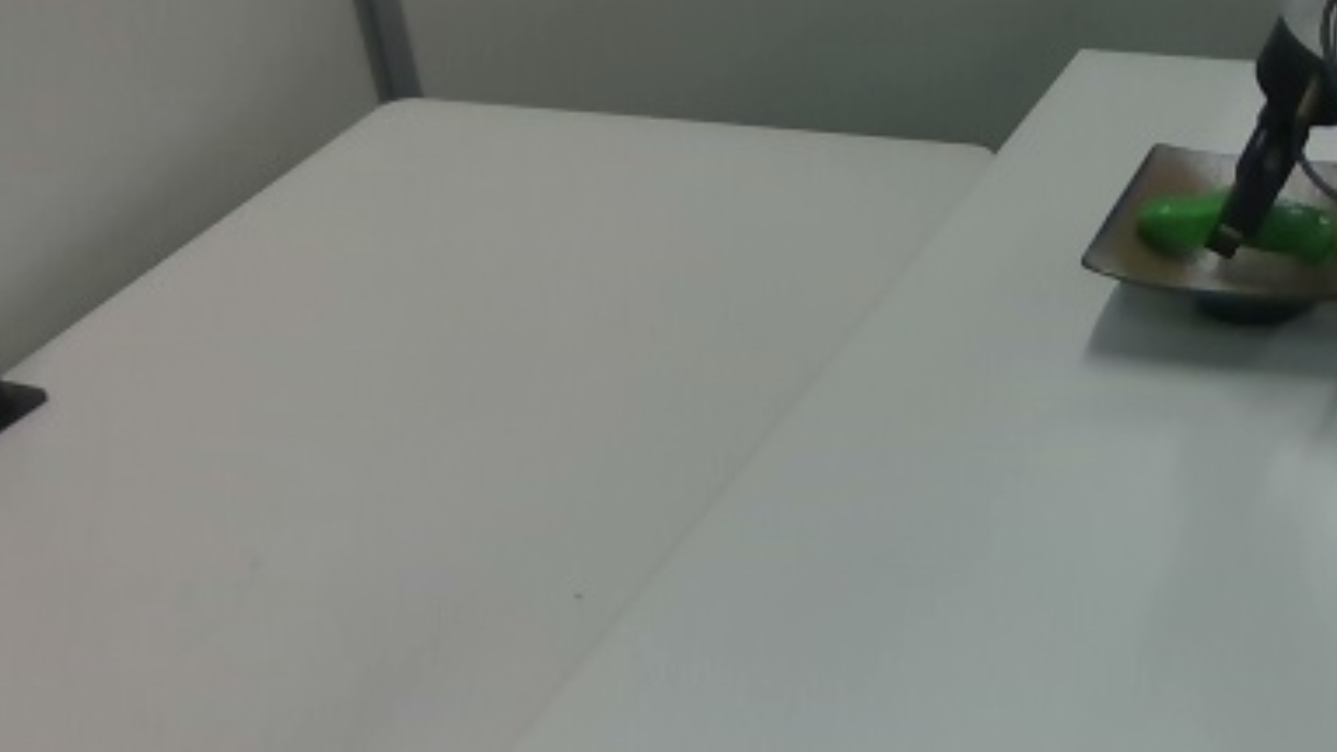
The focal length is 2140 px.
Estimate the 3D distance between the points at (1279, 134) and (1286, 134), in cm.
0.5
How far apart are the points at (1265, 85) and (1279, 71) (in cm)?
1.7
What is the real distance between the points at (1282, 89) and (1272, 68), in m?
0.015
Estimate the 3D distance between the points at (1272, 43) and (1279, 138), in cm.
6.0
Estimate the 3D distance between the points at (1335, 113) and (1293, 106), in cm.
2.8
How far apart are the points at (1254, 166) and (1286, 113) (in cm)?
4.0
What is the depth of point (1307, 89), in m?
1.360
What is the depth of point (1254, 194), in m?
1.396
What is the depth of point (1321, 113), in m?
1.373
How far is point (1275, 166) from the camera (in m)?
1.377
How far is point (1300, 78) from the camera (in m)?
1.357
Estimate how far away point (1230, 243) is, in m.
1.456
